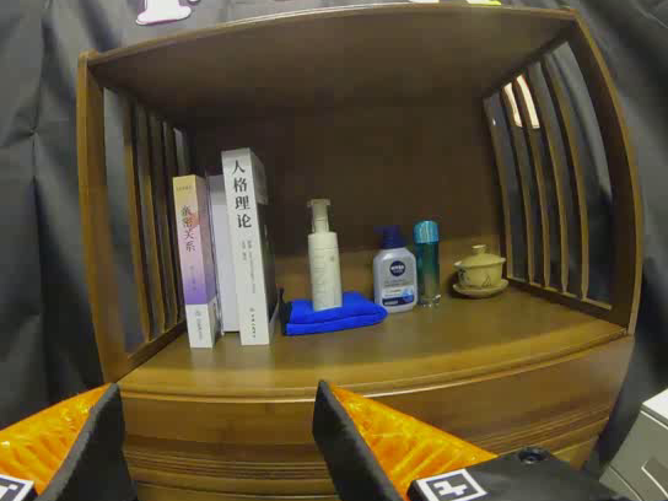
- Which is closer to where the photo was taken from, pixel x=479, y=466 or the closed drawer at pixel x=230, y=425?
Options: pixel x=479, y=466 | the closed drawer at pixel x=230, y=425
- pixel x=479, y=466
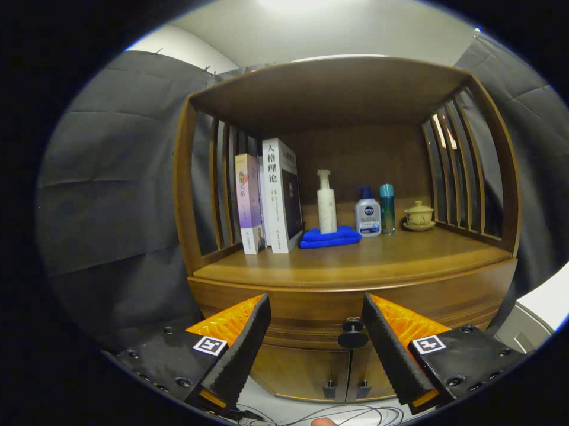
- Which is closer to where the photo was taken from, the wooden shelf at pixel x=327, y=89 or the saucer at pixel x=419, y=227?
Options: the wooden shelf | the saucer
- the wooden shelf
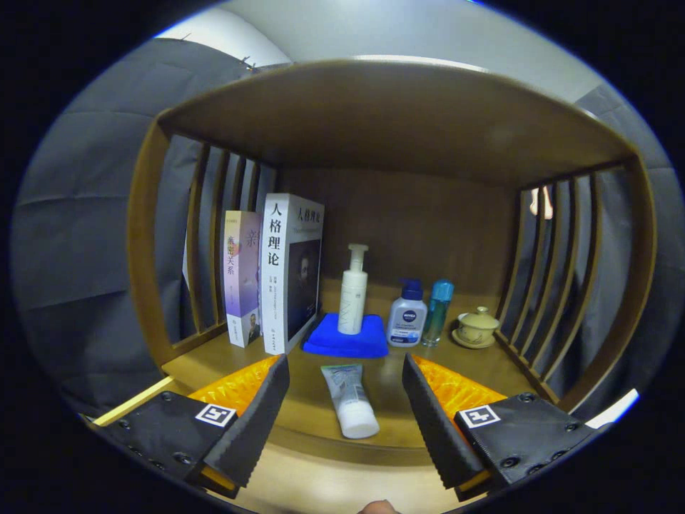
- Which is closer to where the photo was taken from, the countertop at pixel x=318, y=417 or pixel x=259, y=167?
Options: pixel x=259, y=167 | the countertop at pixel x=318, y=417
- the countertop at pixel x=318, y=417
